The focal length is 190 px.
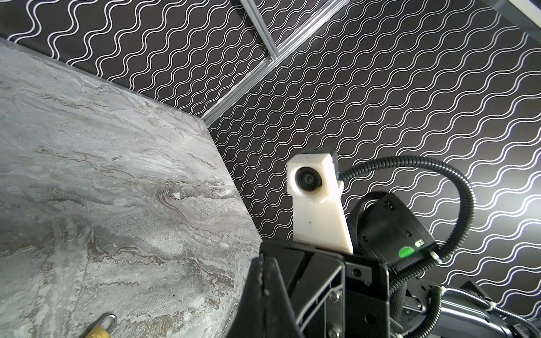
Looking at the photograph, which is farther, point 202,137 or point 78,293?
point 202,137

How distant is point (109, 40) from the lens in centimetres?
44.2

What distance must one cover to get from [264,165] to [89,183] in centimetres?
52.6

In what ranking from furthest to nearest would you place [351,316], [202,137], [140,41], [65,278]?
[202,137] > [140,41] > [65,278] > [351,316]

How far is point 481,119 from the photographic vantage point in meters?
0.498

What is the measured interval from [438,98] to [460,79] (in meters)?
0.064

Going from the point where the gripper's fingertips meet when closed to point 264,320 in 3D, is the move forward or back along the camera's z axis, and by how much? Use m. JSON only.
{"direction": "back", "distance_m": 0.036}

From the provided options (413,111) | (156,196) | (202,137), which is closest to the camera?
(156,196)

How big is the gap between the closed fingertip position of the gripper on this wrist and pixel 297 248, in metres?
0.070

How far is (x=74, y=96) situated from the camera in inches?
15.00

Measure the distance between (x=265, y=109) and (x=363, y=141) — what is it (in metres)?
0.383

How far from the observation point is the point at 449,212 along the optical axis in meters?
0.519

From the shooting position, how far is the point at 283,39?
71.3cm

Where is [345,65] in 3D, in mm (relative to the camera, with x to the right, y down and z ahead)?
(276, -300, 654)

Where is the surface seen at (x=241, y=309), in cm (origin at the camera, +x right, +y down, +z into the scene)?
(-0.8, 4.6, 6.1)

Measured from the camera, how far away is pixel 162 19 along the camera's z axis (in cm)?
47.0

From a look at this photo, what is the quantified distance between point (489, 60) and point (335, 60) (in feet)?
1.291

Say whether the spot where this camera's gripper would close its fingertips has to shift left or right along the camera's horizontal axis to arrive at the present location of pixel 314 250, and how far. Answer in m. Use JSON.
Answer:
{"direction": "right", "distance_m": 0.039}

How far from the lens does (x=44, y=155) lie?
0.947 feet

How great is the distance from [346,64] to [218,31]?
43.3cm

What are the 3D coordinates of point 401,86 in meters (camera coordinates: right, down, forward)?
(0.416, -0.205, 0.580)

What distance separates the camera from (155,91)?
61.8 cm

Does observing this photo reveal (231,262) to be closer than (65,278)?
No

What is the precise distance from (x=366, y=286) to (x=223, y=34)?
2.170 ft

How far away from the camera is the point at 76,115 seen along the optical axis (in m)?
0.363

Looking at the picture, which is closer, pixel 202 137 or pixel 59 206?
pixel 59 206

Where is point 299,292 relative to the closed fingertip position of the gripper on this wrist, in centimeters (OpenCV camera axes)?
(2.1, 2.5, 2.0)
